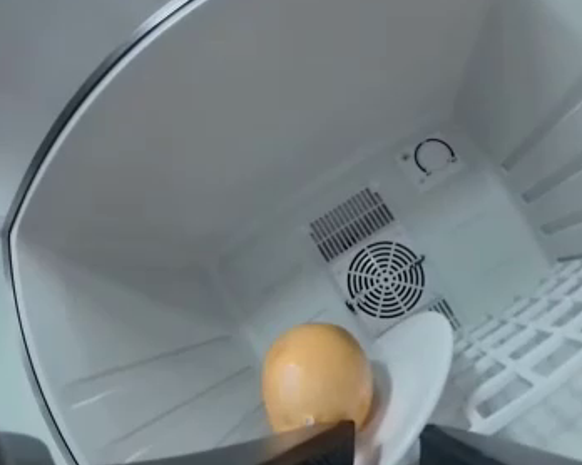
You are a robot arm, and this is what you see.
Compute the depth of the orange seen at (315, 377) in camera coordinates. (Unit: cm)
11.3cm
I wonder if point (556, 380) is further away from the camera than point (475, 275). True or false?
False
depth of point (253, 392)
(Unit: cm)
23.6cm
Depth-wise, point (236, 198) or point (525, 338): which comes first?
Point (525, 338)
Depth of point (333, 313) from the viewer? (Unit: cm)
25.7cm
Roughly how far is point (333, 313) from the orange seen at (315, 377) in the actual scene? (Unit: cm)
14.9cm
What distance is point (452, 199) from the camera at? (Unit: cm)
23.6cm
